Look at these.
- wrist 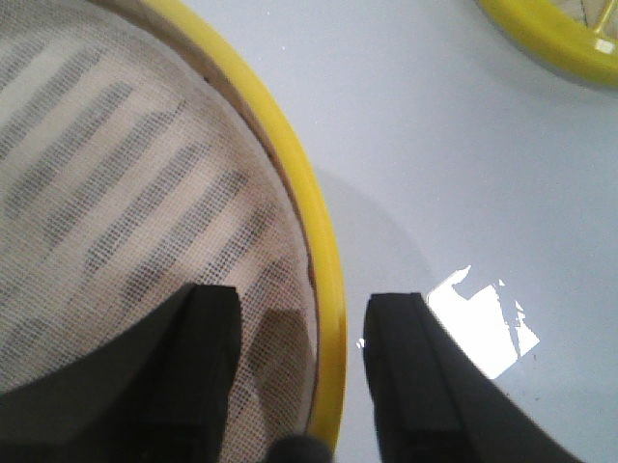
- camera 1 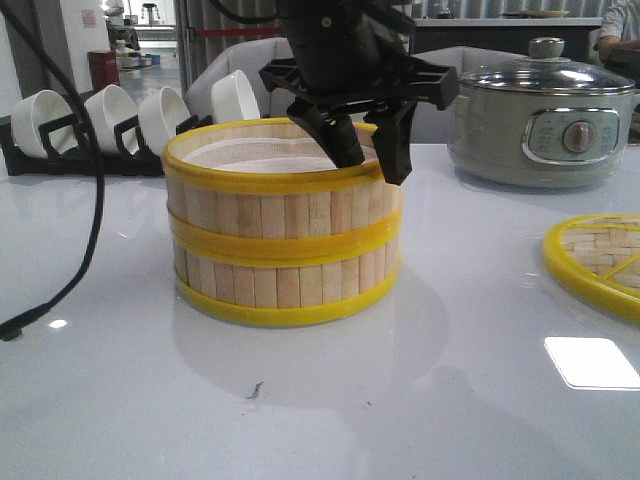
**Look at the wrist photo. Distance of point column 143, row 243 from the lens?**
15.6 centimetres.

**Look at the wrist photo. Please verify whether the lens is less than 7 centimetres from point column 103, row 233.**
No.

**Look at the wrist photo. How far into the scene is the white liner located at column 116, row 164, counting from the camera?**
15.8 centimetres.

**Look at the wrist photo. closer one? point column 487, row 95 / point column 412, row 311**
Point column 412, row 311.

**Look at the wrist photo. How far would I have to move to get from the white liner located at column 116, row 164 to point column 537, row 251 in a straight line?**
20.6 centimetres.

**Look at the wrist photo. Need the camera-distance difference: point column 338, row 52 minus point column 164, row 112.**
9.0 centimetres.

